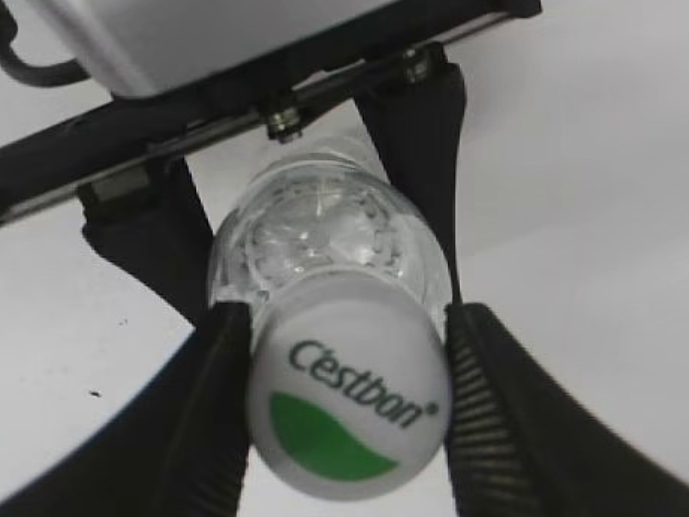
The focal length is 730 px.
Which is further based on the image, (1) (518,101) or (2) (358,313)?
(1) (518,101)

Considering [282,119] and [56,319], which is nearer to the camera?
[282,119]

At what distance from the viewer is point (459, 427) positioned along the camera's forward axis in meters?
0.11

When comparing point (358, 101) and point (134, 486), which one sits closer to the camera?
point (134, 486)

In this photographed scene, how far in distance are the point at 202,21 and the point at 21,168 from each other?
0.09 meters

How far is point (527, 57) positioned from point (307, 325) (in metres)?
0.19

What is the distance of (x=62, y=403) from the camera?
0.28 metres

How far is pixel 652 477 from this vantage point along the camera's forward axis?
0.241 feet

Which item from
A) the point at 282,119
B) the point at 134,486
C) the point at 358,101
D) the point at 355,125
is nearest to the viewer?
the point at 134,486

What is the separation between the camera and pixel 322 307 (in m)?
0.10

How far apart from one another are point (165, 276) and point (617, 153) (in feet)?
0.59

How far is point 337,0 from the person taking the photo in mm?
98

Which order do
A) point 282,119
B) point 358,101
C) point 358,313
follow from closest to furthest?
point 358,313, point 282,119, point 358,101

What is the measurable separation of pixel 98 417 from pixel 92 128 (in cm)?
15.4

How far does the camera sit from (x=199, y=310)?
6.95 inches

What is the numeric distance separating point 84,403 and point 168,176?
140mm

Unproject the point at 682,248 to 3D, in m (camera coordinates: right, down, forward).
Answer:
(0.128, -0.004, 0.279)

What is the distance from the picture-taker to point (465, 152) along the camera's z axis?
0.876 ft

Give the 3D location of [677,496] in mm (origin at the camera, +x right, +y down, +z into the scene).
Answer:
(31, 22, 70)

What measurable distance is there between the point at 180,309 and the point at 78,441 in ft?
0.44

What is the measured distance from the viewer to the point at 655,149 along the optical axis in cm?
27.1

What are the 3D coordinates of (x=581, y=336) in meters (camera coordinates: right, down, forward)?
(0.091, 0.030, 0.283)

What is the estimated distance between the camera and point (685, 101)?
269 mm
